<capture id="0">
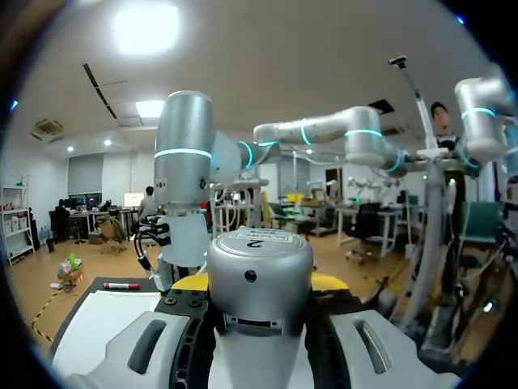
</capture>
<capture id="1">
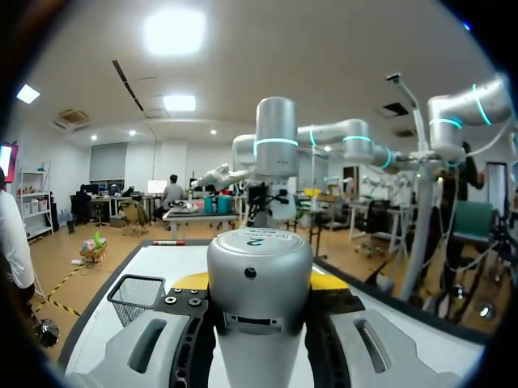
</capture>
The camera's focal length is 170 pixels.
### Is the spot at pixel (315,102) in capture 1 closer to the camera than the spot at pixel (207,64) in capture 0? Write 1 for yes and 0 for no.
0

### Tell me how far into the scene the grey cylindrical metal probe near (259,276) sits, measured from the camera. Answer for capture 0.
0.06 m.

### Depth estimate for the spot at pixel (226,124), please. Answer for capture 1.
3.83 m.

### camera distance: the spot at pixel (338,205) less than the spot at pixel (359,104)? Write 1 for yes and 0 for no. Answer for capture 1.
0

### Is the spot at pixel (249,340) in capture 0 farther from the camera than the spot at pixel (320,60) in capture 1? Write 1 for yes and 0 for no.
0

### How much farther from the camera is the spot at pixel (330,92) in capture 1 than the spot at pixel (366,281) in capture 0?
0.66 m.

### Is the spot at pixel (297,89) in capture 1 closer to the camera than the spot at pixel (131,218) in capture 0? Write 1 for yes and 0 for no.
1

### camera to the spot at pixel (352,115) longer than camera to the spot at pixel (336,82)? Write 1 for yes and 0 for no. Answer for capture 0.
0

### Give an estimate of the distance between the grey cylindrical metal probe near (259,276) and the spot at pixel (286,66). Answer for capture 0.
2.35 m.

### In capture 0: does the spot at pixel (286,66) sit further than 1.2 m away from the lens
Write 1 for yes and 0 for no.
1

